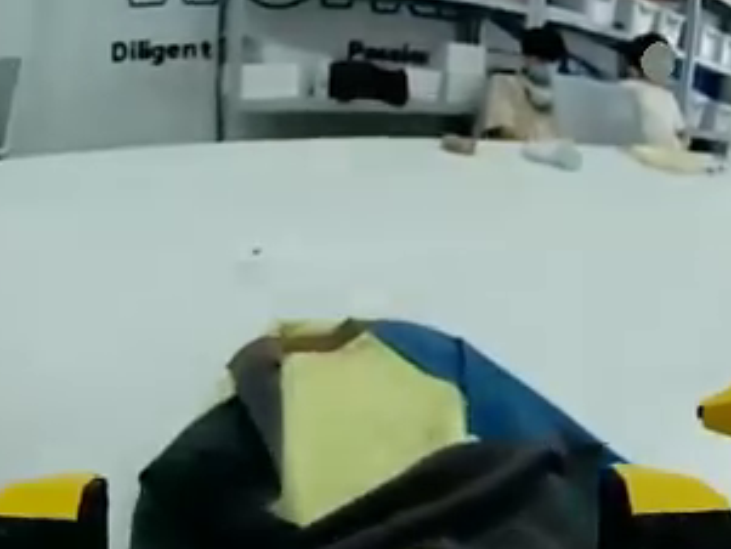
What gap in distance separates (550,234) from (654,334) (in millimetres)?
258

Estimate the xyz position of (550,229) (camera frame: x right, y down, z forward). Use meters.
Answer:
(0.260, -0.062, 0.694)

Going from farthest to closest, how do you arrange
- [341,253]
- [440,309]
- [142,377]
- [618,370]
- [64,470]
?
[341,253]
[440,309]
[618,370]
[142,377]
[64,470]

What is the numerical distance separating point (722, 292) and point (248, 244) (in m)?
0.58

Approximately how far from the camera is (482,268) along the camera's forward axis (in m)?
0.55

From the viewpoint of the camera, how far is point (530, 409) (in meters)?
0.33

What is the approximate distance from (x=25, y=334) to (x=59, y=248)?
0.18m

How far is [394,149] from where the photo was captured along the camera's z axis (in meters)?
1.09

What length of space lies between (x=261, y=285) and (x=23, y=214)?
1.356ft

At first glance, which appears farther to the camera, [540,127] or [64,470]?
[540,127]

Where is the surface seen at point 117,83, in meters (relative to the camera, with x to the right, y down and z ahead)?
(-1.254, -0.952, 2.269)

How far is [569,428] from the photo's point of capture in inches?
12.24

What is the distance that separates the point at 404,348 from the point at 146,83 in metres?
2.48

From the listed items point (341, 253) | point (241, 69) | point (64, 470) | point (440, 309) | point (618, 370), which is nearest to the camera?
point (64, 470)

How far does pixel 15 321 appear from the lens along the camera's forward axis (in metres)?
0.38

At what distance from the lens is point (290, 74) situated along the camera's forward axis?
2056mm

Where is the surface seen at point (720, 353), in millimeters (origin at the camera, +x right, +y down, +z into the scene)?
(342, 80, 410)

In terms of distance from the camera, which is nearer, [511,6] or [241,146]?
[241,146]

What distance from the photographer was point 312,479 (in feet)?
0.88

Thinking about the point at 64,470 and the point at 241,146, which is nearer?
the point at 64,470

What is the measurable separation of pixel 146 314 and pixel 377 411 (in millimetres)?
222

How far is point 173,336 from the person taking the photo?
15.42 inches

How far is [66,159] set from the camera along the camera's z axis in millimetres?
894
